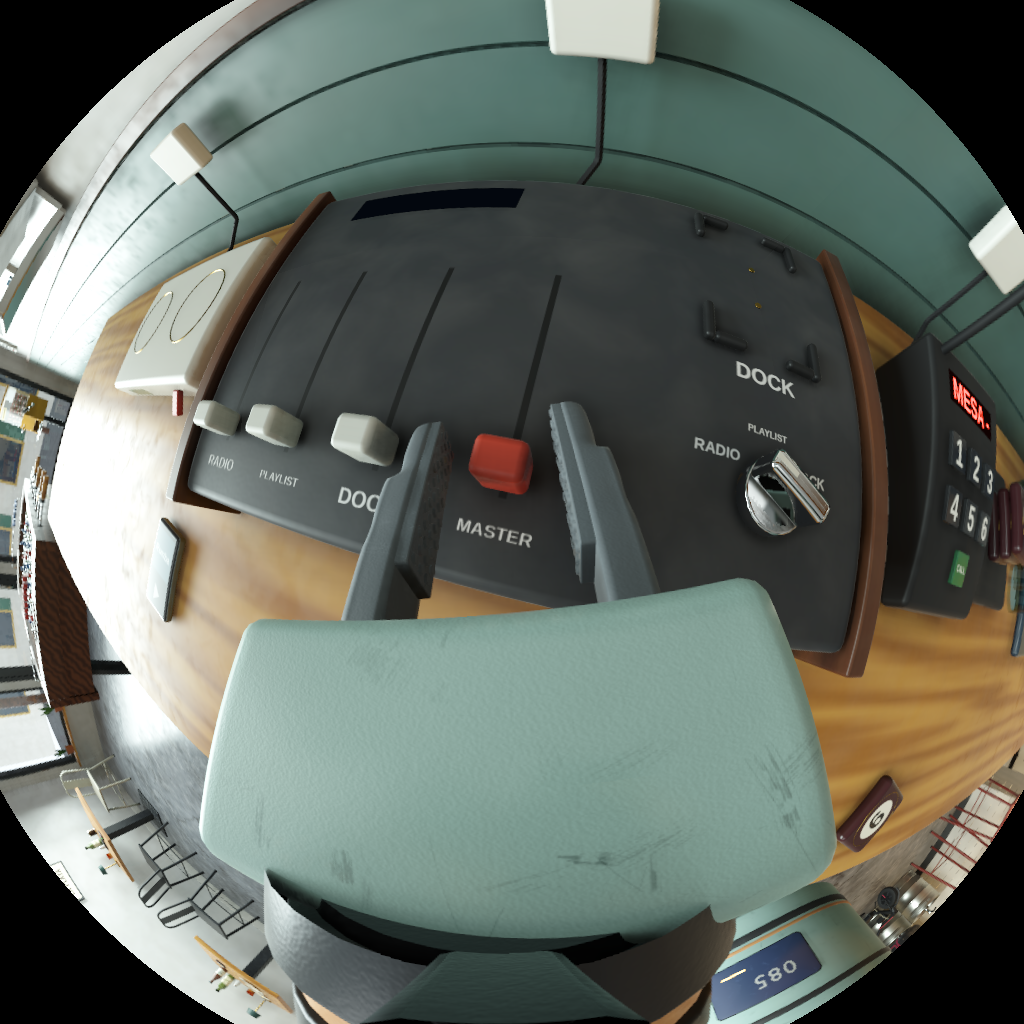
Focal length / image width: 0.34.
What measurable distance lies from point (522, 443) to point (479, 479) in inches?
0.74

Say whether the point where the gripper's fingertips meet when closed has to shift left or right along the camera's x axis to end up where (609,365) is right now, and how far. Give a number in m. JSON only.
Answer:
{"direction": "right", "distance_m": 0.045}

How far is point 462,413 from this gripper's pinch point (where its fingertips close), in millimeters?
17

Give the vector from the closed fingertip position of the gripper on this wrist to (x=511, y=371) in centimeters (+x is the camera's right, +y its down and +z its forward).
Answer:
(0.4, -2.0, 0.7)

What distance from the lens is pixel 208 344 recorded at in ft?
0.660

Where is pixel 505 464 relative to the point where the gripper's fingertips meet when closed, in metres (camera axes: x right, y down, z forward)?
(0.003, 0.024, -0.024)

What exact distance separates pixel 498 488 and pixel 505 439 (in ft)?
0.070

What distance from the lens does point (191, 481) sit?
0.153 metres

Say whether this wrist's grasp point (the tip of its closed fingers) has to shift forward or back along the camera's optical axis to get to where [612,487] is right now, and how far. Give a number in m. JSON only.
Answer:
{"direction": "back", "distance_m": 0.050}

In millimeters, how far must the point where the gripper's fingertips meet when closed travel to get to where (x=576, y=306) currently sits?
65

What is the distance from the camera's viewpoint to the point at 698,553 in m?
0.119

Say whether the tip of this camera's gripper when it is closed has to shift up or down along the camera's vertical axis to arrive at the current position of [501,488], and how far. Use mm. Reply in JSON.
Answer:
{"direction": "down", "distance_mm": 30}

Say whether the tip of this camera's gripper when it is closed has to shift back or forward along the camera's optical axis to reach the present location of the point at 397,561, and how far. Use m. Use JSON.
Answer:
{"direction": "back", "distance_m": 0.055}

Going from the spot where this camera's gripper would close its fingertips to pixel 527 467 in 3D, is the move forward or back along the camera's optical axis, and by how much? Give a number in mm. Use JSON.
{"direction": "back", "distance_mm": 19}

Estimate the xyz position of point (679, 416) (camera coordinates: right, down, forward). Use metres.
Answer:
(0.067, -0.038, 0.126)

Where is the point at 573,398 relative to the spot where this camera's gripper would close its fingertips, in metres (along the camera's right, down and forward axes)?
(0.029, -0.007, 0.003)

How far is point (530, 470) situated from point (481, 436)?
22mm

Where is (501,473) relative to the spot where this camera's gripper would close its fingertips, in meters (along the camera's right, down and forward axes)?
(0.001, 0.026, -0.024)

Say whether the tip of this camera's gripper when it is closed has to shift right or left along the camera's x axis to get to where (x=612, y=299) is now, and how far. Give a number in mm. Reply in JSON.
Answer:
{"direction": "right", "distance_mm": 51}

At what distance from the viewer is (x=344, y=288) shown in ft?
0.513
